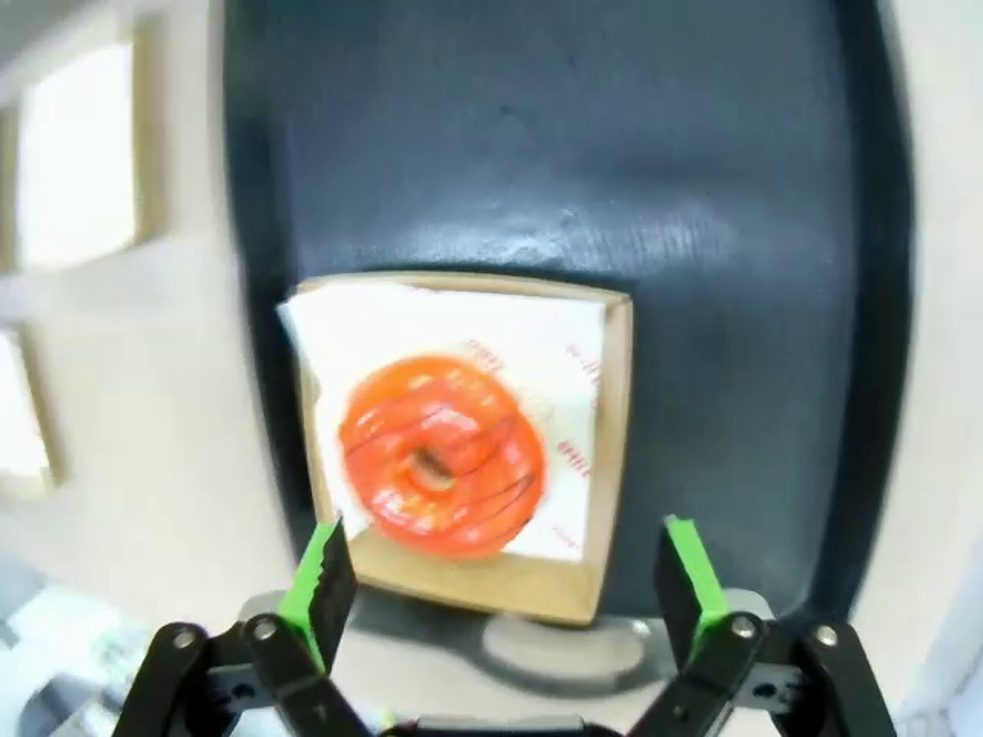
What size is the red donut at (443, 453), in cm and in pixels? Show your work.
Real span ≈ 9.0 cm
Opposite edges: (379, 371), (504, 546)
Span in the image = √((504 − 379)² + (546 − 371)²) = 215 px
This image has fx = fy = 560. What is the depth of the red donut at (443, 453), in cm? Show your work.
Depth = focal length × real span / span in the image = 560 × 9.0 / 215 = 23.4 cm
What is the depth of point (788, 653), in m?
0.085
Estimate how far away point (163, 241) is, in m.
0.271
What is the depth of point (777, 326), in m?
0.208
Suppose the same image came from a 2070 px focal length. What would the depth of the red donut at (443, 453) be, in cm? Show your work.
Depth = focal length × real span / span in the image = 2070 × 9.0 / 215 = 86.7 cm
